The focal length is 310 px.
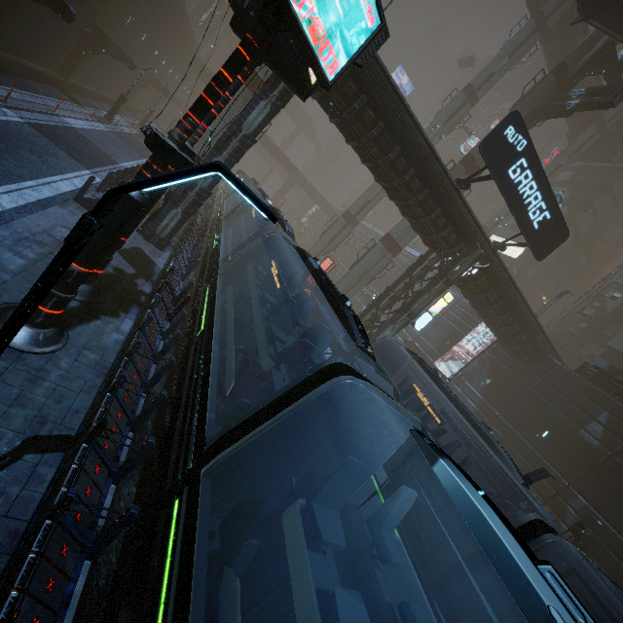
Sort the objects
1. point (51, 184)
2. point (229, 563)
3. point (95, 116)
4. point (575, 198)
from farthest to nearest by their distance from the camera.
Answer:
1. point (575, 198)
2. point (95, 116)
3. point (51, 184)
4. point (229, 563)

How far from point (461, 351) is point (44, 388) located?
104 feet

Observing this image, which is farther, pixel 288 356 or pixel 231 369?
pixel 231 369

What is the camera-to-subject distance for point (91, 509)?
4.85 m

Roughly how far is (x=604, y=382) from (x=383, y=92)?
24115 mm

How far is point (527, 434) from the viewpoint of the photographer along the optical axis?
23.0 meters

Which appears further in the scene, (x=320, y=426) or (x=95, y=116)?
(x=95, y=116)

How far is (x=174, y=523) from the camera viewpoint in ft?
14.6

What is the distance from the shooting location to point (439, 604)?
7211mm

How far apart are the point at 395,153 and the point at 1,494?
16.6m

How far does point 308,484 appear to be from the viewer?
5.29 meters

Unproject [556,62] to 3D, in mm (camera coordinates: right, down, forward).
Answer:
(30529, -31014, 38844)

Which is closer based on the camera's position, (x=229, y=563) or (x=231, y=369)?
(x=229, y=563)

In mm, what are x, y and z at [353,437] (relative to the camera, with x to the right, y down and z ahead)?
(679, 2022, 4996)

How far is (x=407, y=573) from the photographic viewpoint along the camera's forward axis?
4270 mm

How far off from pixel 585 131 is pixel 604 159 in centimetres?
776

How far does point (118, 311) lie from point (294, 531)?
8565mm

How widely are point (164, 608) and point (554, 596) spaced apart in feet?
13.3

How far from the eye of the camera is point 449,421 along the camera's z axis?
11922 millimetres

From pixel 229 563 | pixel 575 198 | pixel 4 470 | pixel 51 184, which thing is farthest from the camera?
pixel 575 198

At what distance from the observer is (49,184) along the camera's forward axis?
1168 centimetres

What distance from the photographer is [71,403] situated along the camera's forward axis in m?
6.23

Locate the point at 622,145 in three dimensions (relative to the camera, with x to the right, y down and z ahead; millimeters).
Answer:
(41373, -22078, 41438)
